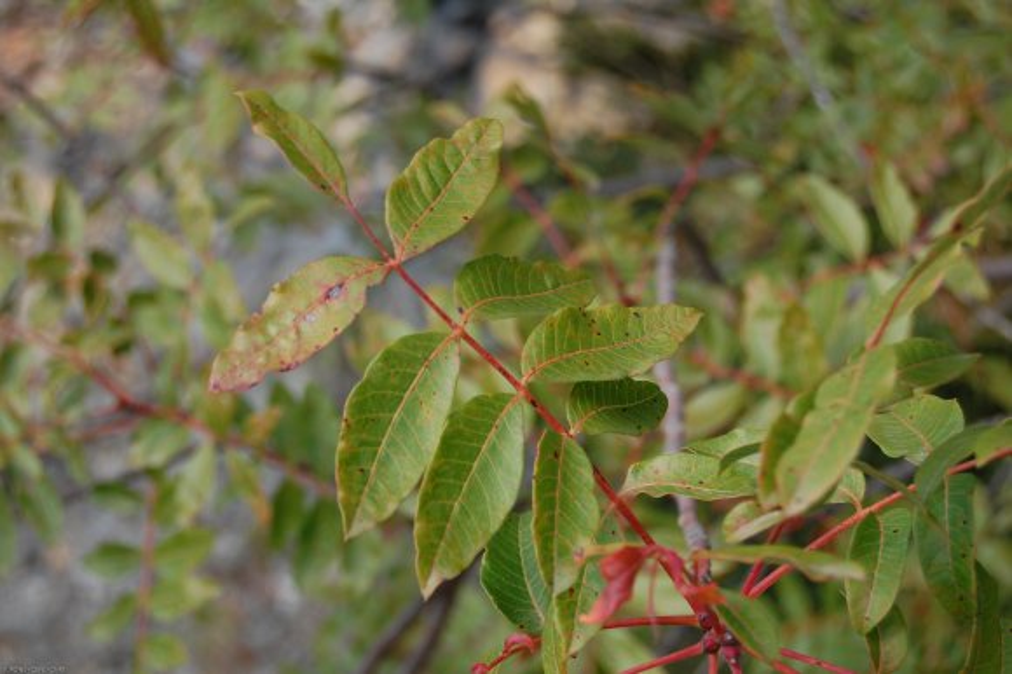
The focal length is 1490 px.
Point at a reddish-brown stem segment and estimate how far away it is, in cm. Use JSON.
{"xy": [653, 622], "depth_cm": 32.2}
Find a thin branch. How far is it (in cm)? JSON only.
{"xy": [676, 411], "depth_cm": 47.6}
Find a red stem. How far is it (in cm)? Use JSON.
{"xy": [861, 517], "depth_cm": 35.7}
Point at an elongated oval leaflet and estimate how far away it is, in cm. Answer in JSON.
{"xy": [393, 426], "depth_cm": 35.0}
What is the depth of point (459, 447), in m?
0.347
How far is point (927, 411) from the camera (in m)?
0.359
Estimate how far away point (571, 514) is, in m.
0.337
